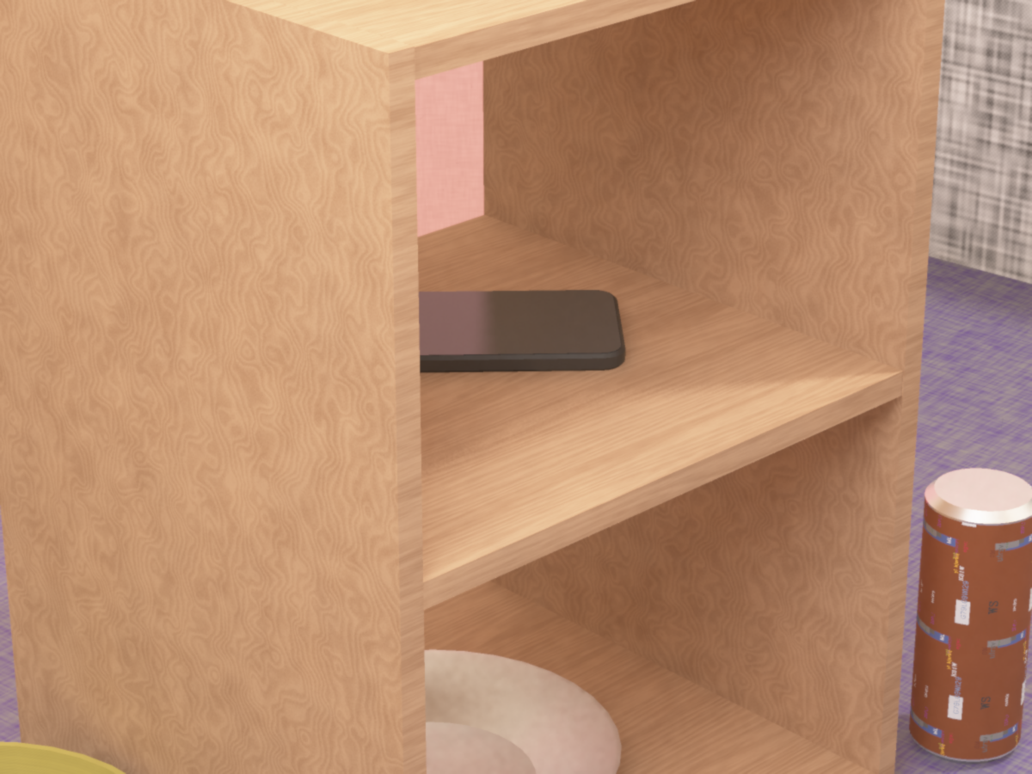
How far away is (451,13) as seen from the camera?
0.959 meters

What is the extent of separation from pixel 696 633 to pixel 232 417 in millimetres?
362

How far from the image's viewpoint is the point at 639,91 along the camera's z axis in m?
1.251

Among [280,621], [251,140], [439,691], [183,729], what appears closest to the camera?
[251,140]

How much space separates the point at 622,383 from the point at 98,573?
0.236 metres

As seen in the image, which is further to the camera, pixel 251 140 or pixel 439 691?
pixel 439 691

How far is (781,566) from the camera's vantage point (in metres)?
1.272

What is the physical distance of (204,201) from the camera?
101.8 cm

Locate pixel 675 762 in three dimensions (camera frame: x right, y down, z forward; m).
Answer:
(0.074, 0.175, 1.275)

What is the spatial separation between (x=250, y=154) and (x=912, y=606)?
57.7cm

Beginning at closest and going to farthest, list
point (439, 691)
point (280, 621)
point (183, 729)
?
point (280, 621) < point (183, 729) < point (439, 691)

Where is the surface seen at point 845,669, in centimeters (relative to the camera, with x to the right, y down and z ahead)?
(15.2, 13.0, 126.0)

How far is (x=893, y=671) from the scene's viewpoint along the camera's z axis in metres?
1.247

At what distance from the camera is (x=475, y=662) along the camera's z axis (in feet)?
4.332

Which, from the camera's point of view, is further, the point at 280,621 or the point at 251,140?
the point at 280,621

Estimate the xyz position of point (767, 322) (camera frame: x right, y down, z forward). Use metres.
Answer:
(0.113, -0.029, 1.231)

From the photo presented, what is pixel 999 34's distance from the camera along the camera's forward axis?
70.94 inches

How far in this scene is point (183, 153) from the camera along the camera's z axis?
1.018 meters

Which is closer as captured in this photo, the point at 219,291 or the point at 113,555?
the point at 219,291

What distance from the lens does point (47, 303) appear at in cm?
112.0

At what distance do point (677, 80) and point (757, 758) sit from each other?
318 mm

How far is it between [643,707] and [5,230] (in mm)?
399
